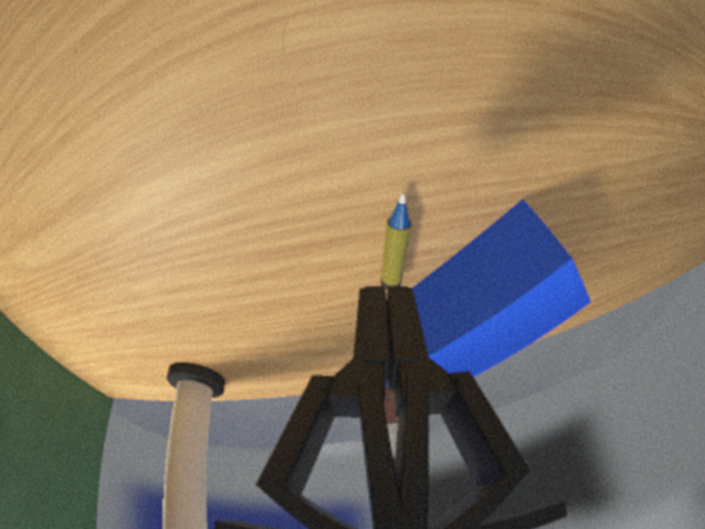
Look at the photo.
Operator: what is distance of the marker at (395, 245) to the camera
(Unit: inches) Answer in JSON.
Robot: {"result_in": 8.1}
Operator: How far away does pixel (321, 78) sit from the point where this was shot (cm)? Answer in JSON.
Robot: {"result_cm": 13.7}
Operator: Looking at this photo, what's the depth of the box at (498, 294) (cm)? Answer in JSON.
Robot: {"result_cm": 19.1}
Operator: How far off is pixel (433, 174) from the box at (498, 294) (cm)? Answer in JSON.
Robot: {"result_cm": 9.7}
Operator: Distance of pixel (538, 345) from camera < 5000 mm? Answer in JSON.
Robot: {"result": true}
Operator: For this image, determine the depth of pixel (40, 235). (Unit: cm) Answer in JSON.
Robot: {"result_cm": 17.2}
